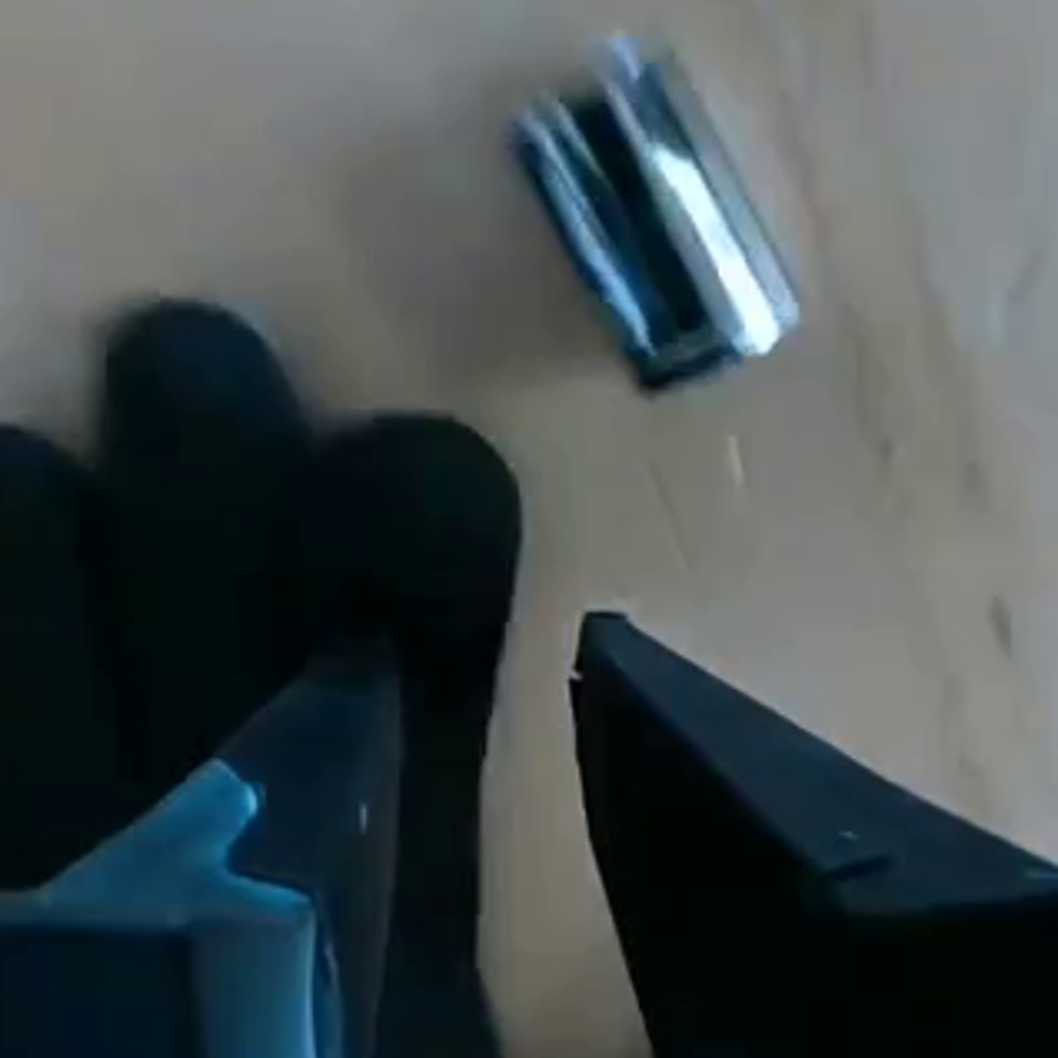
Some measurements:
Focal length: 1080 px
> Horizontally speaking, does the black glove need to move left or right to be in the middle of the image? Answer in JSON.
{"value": "right"}
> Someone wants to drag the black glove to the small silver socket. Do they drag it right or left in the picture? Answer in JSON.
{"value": "right"}
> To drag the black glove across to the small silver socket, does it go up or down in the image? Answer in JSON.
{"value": "up"}
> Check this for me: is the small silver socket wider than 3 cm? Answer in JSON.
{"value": false}
